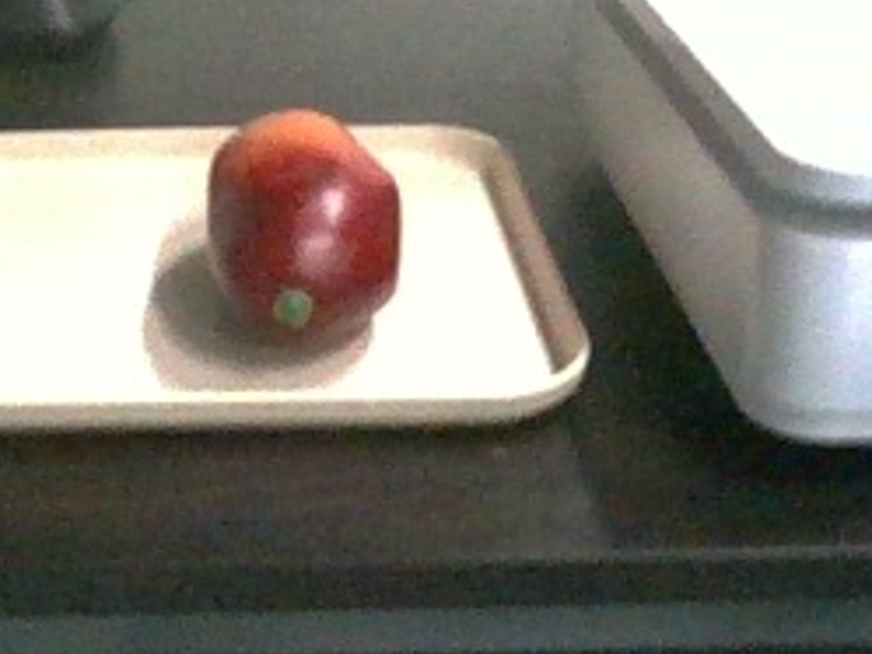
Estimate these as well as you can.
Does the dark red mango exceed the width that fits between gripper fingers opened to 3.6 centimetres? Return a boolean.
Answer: true
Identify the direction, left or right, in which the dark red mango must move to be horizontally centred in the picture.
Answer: right
